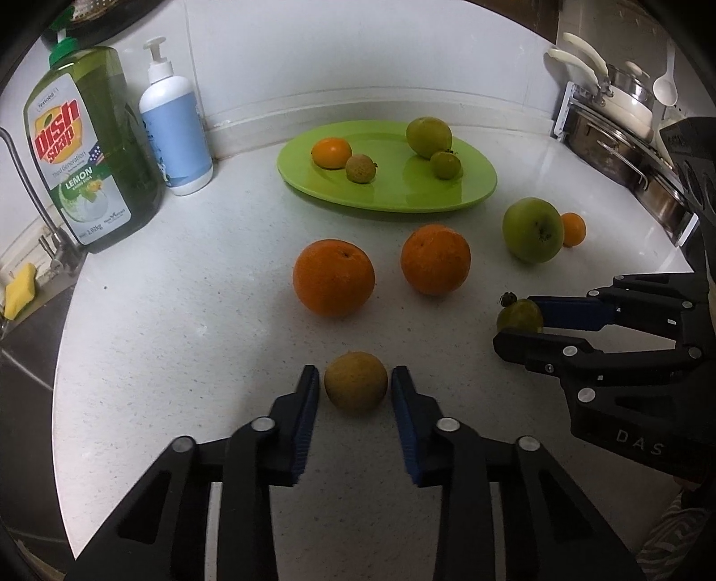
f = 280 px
* **3D dist the point at (284,385) to the point at (209,465):** 7 centimetres
* **depth at the point at (284,385):** 13 centimetres
* **the point at (365,378) depth estimate:** 11 centimetres
